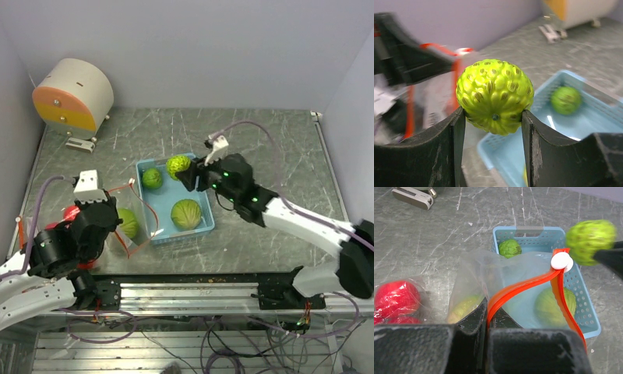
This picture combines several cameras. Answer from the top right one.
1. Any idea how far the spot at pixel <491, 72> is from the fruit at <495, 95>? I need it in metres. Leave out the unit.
0.020
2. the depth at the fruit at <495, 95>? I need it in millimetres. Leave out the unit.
125
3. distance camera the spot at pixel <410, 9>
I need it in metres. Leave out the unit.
0.521
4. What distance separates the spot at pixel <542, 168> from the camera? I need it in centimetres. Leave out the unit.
8.0
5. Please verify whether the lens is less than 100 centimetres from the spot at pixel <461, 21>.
Yep.
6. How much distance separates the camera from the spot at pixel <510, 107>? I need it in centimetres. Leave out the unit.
13.1
